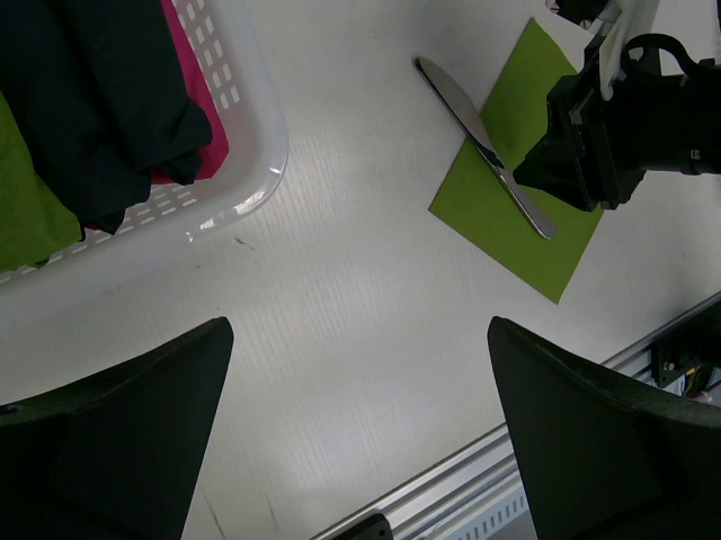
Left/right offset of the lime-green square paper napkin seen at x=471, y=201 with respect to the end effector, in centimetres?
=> right 9.7 centimetres
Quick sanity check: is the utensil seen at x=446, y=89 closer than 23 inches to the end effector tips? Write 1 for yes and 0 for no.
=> 1
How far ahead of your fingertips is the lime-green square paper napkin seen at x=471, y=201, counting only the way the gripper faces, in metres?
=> ~0.217 metres
